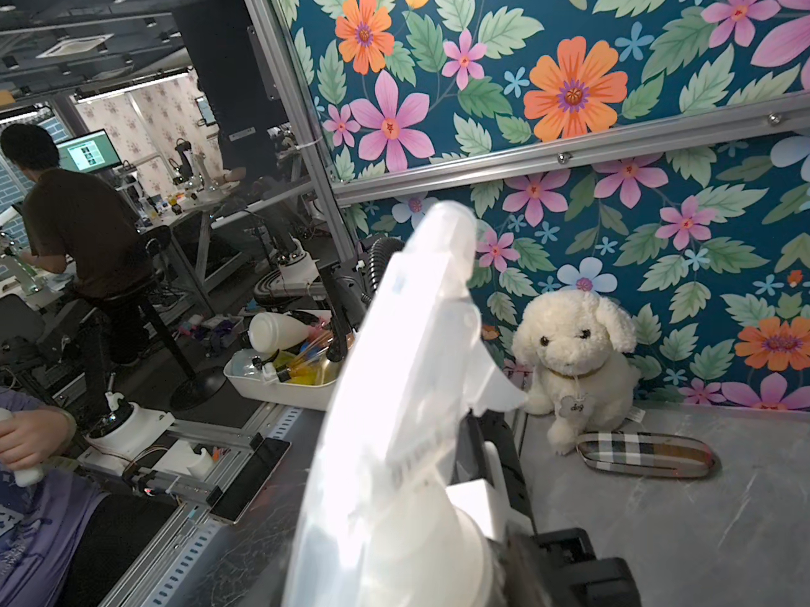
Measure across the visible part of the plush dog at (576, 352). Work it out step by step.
True span ~ 20.2 cm
Endpoints: (563, 289), (593, 429)
Apparent span = sqrt((593 - 563)**2 + (429 - 289)**2) = 143 px
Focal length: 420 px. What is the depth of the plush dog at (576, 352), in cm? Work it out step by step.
Distance = focal length * true span / apparent span = 420 * 20.2 / 143 = 59.3 cm
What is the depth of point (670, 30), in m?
0.446
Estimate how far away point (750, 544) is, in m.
0.478
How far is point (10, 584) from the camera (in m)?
0.735
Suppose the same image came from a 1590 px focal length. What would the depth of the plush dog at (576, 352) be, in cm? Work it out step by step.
Distance = focal length * true span / apparent span = 1590 * 20.2 / 143 = 224.6 cm
